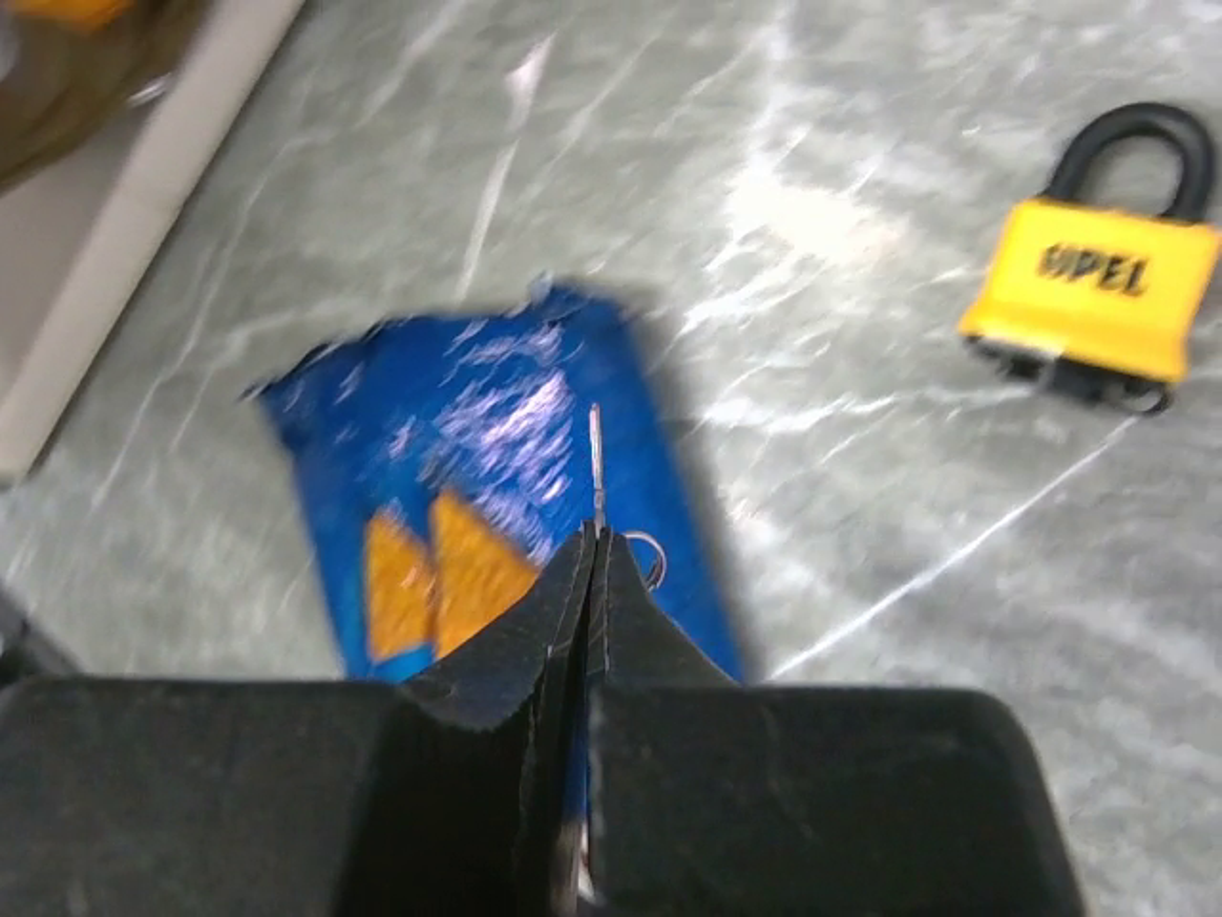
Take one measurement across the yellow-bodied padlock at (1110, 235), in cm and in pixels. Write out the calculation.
Actual size ≈ 6.8 cm
Opposite edges: (1059, 387), (1156, 103)
Size in pixels = √((1156 - 1059)² + (387 - 103)²) = 300 px
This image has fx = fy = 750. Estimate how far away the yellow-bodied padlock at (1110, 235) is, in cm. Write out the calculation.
Depth = focal length × actual size / size in pixels = 750 × 6.8 / 300 = 17.0 cm
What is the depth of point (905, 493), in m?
0.223
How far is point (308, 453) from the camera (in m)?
0.294
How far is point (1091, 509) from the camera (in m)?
0.201
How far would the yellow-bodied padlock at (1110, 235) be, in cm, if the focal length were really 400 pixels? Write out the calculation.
Depth = focal length × actual size / size in pixels = 400 × 6.8 / 300 = 9.1 cm
